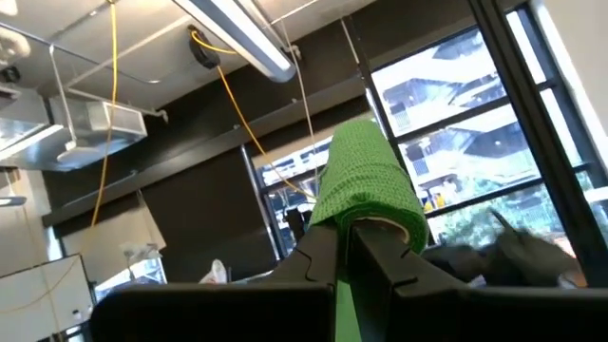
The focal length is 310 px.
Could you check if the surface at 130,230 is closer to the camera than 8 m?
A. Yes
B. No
A

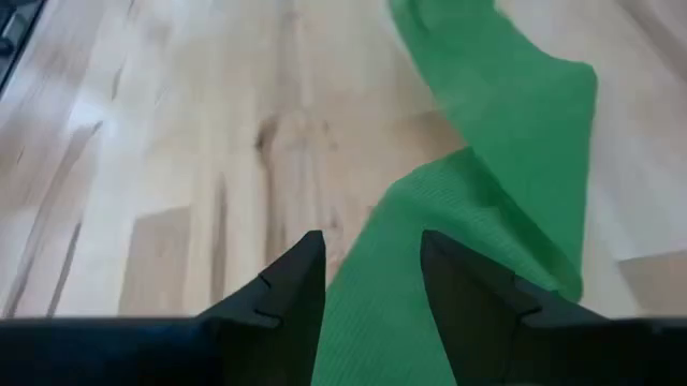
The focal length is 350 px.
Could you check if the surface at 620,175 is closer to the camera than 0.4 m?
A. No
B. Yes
B

